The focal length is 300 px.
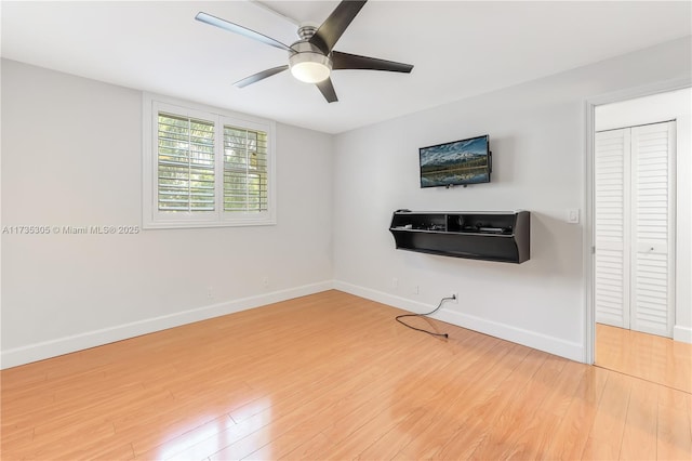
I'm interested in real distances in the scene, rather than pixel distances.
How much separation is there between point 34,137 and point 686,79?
17.1 ft

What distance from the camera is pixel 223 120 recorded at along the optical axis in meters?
3.76

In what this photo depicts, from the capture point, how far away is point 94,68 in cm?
267

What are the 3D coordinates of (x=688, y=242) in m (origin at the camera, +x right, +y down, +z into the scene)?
(3.29, 0.12, 2.88)

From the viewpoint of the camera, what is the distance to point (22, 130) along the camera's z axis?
2.57m

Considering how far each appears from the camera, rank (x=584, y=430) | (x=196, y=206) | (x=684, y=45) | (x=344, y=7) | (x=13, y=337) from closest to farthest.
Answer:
(x=344, y=7) < (x=584, y=430) < (x=684, y=45) < (x=13, y=337) < (x=196, y=206)

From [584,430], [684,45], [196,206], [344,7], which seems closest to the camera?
[344,7]

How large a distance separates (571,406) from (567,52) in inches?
103

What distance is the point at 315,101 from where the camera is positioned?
3439 mm

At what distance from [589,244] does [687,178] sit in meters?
1.40

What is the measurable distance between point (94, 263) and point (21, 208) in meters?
0.71

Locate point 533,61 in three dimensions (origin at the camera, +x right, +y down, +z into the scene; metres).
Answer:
(1.57, -1.42, 2.51)

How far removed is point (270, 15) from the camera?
1930 mm

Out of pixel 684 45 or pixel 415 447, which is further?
pixel 684 45

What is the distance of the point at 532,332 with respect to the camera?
113 inches

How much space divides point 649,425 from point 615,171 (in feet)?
8.56

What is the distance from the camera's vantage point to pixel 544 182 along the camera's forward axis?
2.79 metres

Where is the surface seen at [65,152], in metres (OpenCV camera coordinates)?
(-2.60, -0.73, 2.78)

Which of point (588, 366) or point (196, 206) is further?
point (196, 206)

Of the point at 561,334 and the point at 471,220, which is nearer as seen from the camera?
the point at 561,334

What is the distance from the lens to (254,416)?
1.93 metres

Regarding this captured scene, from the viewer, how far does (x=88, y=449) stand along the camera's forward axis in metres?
1.66

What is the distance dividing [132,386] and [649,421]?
3514mm
